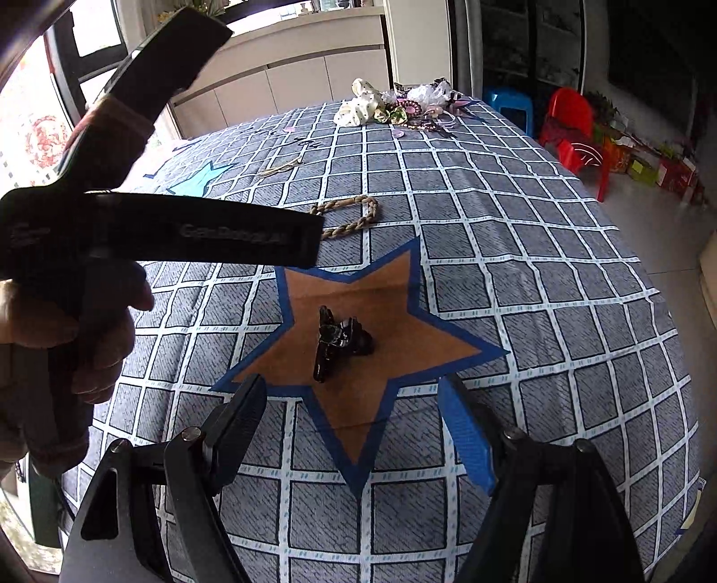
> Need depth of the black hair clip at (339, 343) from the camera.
About 14.1 centimeters
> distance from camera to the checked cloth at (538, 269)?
About 15.9 centimeters
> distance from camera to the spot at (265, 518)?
About 10.0 centimeters
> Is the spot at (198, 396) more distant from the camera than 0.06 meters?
Yes
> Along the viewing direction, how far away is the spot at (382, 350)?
About 14.5 centimeters
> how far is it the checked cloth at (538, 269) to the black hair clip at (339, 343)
About 14.4 centimeters
